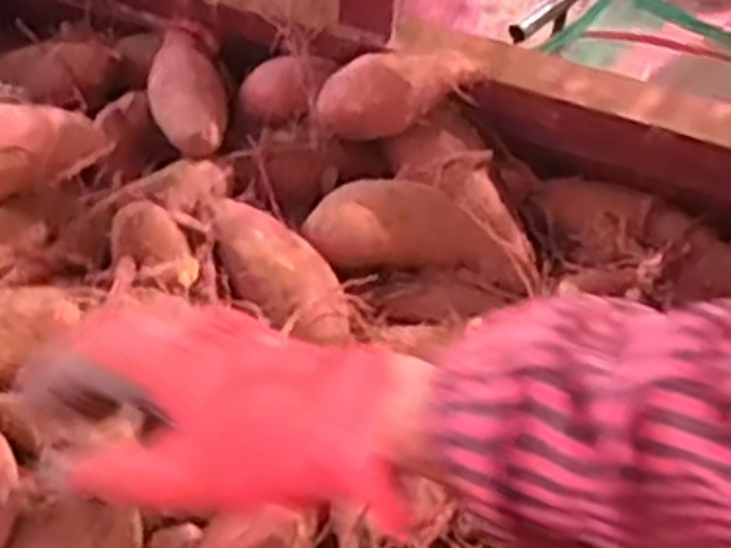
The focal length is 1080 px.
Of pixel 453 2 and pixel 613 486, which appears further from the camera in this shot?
pixel 453 2

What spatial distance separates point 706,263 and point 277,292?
297mm

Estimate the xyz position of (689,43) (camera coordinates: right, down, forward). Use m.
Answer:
(0.339, -0.241, 1.139)

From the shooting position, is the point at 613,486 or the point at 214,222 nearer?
the point at 613,486

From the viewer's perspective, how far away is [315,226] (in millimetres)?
702

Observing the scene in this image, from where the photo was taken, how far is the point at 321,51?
76.6 cm

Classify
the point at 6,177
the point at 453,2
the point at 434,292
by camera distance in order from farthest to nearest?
the point at 453,2 → the point at 434,292 → the point at 6,177

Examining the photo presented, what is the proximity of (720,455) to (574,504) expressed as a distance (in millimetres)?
54

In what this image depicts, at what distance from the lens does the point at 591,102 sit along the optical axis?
0.732 metres

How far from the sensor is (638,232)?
0.750 m

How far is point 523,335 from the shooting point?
398 mm

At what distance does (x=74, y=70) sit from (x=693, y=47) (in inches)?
25.67

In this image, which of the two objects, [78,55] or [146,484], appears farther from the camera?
[78,55]

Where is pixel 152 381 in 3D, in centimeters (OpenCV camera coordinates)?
(-8.0, 4.1, 40.8)

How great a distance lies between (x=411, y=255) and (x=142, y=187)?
174 millimetres

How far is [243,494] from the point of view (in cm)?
39.4

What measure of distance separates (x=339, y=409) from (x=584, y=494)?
9.3cm

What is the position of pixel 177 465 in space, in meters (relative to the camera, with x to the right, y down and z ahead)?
(-0.069, 0.070, 0.397)

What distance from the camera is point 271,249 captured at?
2.203ft

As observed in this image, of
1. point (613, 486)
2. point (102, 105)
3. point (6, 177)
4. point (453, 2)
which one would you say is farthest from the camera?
point (453, 2)

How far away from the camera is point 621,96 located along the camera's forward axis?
28.83 inches

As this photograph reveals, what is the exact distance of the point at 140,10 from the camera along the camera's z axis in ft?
2.653

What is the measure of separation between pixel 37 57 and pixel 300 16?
19.5cm
